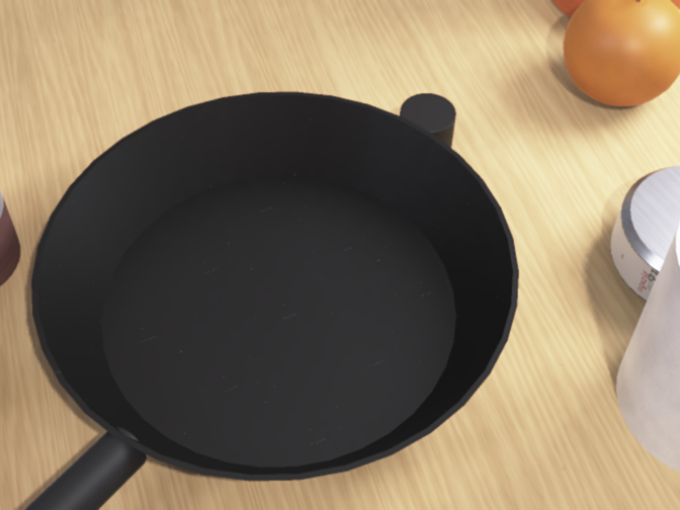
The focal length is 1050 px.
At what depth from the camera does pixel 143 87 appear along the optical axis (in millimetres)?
661

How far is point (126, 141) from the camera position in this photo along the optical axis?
1.873ft

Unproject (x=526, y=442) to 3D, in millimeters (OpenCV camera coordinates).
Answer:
(91, 91, 511)

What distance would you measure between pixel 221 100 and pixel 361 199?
0.10 metres

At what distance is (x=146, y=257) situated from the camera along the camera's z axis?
1.881 feet

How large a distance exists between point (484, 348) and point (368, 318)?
0.235 ft

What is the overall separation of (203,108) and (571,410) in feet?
0.84

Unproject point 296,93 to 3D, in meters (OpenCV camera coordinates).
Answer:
(-0.024, -0.091, 0.594)

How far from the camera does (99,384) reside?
19.94 inches

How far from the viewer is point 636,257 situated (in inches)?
21.52

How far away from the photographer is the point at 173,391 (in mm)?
522

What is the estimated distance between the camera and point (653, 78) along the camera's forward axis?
2.010 feet

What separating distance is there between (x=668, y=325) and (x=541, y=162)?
0.19 metres

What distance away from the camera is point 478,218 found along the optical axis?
55.4cm

